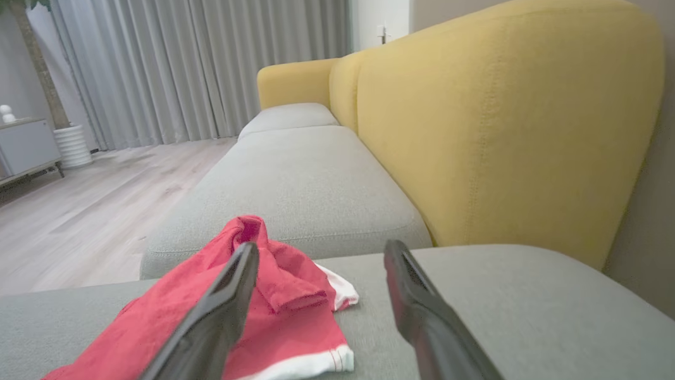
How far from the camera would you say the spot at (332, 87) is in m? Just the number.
2.336

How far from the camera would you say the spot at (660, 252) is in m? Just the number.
0.505

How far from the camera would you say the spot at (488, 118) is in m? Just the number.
0.483

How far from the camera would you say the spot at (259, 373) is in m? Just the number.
0.222

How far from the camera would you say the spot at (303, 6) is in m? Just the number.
3.245

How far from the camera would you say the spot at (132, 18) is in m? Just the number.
3.073

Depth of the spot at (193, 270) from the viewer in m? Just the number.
0.269

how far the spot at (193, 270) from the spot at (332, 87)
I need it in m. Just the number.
2.218

